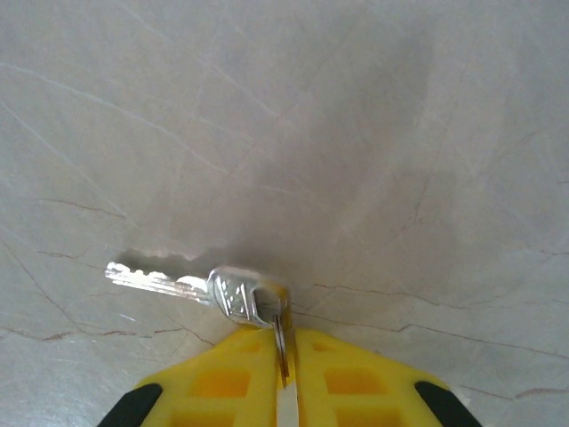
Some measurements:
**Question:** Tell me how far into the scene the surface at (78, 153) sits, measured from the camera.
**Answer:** 8.6cm

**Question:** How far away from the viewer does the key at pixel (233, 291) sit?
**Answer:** 9.0cm

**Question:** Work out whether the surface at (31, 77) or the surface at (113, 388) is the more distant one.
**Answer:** the surface at (113, 388)

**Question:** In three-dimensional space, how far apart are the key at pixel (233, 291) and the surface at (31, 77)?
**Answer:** 7.0cm

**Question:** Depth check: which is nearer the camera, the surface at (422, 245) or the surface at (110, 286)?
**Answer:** the surface at (422, 245)

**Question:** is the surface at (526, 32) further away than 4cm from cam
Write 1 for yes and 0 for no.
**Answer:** 1

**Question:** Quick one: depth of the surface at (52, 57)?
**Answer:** 7.9cm

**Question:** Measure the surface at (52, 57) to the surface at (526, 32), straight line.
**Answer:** 9.7cm

